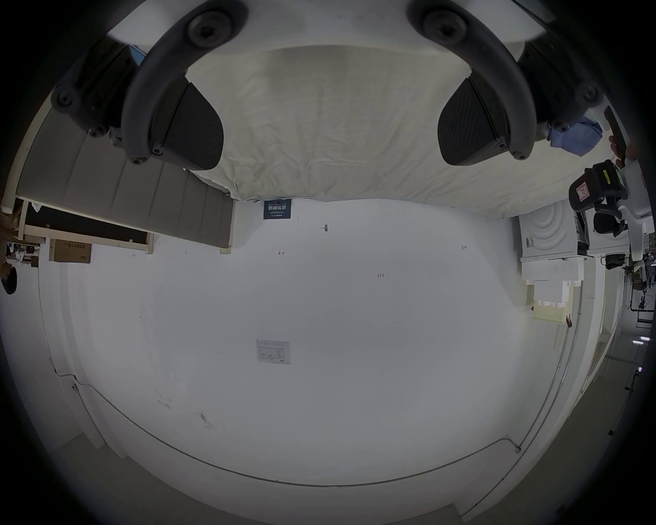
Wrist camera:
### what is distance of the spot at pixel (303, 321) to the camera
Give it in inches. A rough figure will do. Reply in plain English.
Looks like 45 inches.

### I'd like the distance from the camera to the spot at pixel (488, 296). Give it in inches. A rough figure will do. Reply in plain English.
Roughly 45 inches.

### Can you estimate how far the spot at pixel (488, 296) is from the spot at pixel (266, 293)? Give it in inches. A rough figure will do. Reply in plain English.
64 inches

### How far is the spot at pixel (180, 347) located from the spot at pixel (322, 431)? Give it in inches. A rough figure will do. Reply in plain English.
approx 50 inches

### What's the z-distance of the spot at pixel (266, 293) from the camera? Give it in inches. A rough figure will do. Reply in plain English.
The depth is 45 inches.

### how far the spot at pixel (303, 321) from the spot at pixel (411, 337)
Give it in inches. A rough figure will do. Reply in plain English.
Just about 28 inches.

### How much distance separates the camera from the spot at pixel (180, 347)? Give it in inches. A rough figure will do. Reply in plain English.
About 44 inches from the camera.

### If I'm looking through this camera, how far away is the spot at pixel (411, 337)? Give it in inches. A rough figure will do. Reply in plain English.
Somewhere near 45 inches.

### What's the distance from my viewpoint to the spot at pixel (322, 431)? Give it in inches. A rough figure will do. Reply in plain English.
Estimated at 43 inches.

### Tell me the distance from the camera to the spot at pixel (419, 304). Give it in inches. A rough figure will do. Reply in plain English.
The camera is 45 inches from the spot at pixel (419, 304).

